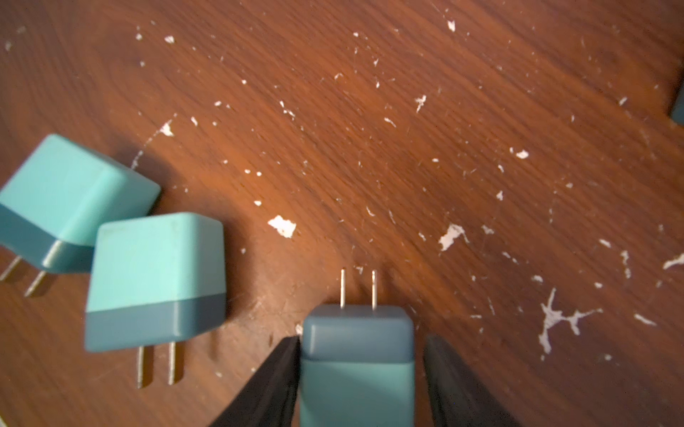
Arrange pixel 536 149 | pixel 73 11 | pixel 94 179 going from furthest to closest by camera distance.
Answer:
1. pixel 73 11
2. pixel 536 149
3. pixel 94 179

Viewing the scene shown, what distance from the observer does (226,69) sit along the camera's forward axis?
0.141 metres

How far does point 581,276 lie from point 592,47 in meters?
0.126

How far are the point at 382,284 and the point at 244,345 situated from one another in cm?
7.0

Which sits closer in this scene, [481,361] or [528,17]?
[481,361]

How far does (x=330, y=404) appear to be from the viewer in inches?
3.15

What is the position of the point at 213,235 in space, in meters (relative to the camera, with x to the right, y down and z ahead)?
(-0.061, 0.009, 0.107)

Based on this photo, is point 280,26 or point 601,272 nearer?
point 601,272

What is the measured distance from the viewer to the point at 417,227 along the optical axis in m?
0.120

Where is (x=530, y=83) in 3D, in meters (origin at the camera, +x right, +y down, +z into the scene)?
(0.103, -0.069, 0.136)

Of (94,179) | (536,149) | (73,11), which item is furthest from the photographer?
(73,11)

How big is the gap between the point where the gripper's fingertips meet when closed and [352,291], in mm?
26

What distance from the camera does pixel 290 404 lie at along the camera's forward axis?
83mm

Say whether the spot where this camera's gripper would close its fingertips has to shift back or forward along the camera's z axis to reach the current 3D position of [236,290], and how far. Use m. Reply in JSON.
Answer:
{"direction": "forward", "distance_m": 0.022}

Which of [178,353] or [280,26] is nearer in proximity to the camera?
[178,353]

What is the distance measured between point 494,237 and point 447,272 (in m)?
0.029

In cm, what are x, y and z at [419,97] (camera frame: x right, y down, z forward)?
(3.9, -6.2, 13.5)

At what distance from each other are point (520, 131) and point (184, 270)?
0.173 m

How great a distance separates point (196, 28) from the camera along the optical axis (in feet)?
0.482

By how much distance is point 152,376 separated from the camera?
106 millimetres

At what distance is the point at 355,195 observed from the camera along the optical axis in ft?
0.407

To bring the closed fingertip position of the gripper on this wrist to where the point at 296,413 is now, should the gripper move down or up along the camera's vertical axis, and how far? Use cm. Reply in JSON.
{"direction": "down", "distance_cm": 2.6}

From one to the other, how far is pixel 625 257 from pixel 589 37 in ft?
0.394

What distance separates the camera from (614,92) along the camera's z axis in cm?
13.4

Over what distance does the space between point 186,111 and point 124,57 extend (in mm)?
54

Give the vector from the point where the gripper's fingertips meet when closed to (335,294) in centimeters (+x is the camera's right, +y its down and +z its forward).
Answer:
(-0.7, -1.5, 2.0)

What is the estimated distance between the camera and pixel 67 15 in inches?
5.92
